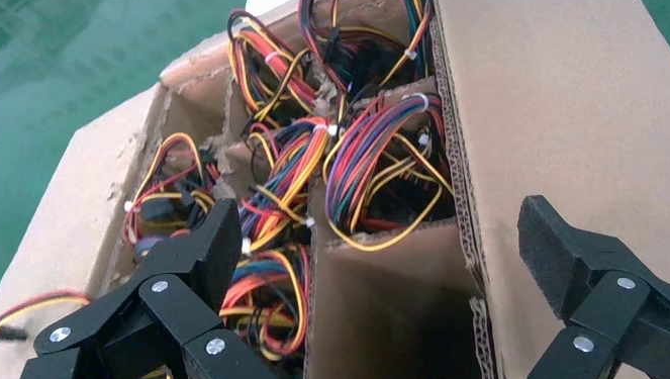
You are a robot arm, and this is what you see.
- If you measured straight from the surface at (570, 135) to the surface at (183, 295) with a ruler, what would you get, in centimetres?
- 18.6 cm
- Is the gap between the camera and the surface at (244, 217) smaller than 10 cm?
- no
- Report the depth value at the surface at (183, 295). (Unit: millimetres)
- 103 mm
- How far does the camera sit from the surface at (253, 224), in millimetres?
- 234 mm
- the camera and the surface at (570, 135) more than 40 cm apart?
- no
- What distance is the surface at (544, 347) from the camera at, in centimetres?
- 15.6 cm
